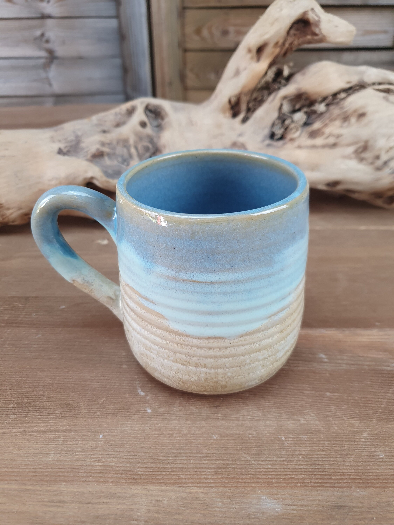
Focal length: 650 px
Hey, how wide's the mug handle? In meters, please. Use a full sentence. The mug handle measures 0.037 m across.
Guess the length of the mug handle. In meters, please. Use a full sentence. At full length, the mug handle measures close to 0.068 m.
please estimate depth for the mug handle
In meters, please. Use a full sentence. The estimated depth of the mug handle from the camera is 0.311 m.
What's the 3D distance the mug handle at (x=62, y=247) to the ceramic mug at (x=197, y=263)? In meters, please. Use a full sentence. A straight line from the mug handle at (x=62, y=247) to the ceramic mug at (x=197, y=263) would be 0.083 m long.
